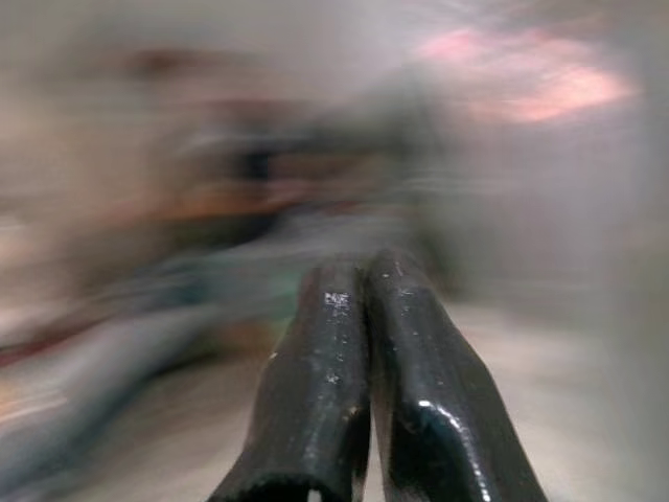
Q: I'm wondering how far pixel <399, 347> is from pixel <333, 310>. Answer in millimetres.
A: 13 millimetres.
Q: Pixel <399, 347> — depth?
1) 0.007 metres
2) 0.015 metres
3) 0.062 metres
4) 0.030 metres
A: 3
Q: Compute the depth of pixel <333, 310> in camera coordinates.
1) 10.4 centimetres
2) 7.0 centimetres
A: 2
